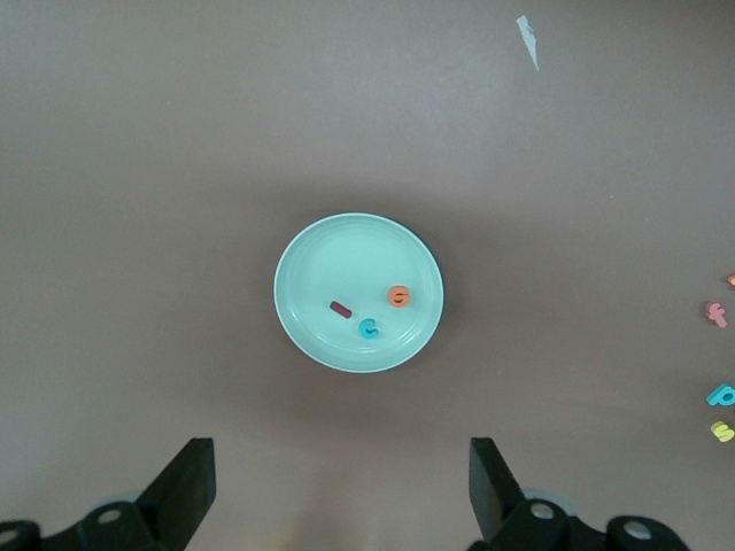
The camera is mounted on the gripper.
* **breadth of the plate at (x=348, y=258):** 19.6 cm.
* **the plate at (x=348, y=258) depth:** 52.6 cm.
